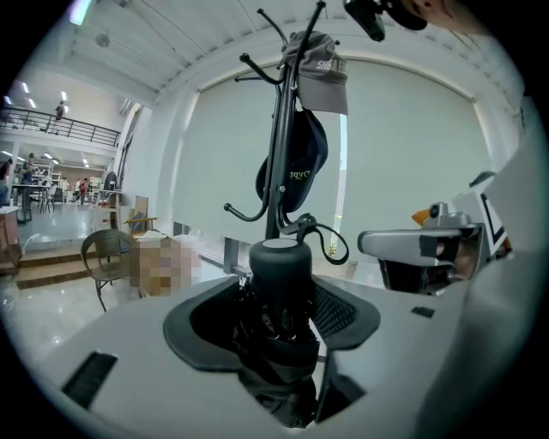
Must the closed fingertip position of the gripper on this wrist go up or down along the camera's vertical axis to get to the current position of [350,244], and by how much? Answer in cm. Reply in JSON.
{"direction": "down", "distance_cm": 12.9}

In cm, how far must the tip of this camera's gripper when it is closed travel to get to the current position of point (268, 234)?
15.4

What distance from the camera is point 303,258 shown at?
0.303ft

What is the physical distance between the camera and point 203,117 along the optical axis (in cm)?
116.4

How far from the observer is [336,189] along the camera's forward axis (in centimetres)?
76.9

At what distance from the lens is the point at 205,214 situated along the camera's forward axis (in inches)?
44.47

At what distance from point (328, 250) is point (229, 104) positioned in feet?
5.319

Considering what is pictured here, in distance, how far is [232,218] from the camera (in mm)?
1022

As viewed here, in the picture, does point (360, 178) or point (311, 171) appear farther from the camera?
point (360, 178)

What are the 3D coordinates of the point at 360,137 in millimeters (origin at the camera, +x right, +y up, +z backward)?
(588, 534, -696)

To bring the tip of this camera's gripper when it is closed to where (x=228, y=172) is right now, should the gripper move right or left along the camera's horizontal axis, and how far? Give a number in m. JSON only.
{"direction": "left", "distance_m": 0.388}

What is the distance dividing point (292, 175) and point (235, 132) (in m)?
1.018

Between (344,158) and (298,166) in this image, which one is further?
(344,158)

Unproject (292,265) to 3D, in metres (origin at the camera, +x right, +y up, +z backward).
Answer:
(0.014, -0.035, -0.087)

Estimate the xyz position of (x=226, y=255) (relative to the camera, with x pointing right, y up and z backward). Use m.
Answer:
(-0.436, -0.363, -1.116)

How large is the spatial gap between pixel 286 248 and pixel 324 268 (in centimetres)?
104.8

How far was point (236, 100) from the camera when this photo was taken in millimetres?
1012

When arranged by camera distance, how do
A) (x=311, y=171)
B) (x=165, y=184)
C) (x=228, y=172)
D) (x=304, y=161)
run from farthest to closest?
(x=165, y=184) → (x=228, y=172) → (x=304, y=161) → (x=311, y=171)

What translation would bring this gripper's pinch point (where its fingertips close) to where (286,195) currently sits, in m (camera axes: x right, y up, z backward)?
(0.018, 0.096, -0.143)

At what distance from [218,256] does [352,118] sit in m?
1.660

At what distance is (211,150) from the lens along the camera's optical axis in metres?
1.100

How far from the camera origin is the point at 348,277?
91.6cm

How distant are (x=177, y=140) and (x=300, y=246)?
1869mm

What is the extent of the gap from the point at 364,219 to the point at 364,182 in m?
0.234

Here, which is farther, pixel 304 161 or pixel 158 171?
pixel 158 171

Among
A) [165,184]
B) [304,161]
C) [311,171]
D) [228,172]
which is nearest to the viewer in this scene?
[311,171]

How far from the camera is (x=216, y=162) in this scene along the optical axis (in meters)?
1.073
